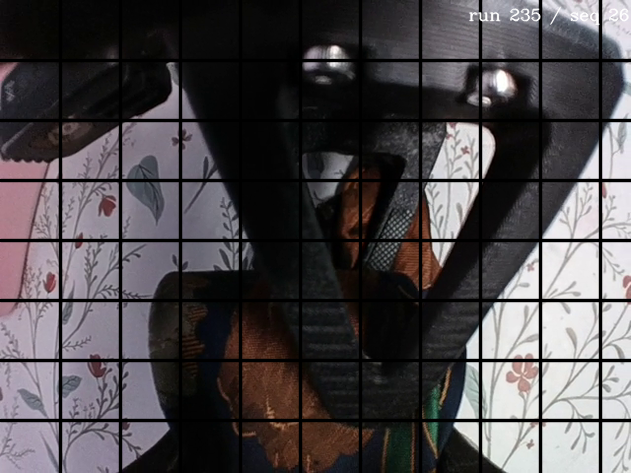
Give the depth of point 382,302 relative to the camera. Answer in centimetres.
6.9 cm
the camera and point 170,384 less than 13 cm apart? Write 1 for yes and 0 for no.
1
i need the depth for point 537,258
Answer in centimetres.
11.5 cm
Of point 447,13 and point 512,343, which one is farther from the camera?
point 512,343
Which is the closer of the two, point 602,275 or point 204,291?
point 204,291
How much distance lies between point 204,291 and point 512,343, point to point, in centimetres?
11.3 cm
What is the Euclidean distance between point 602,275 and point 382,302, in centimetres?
12.0 cm
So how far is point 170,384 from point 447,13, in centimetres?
8.5 cm
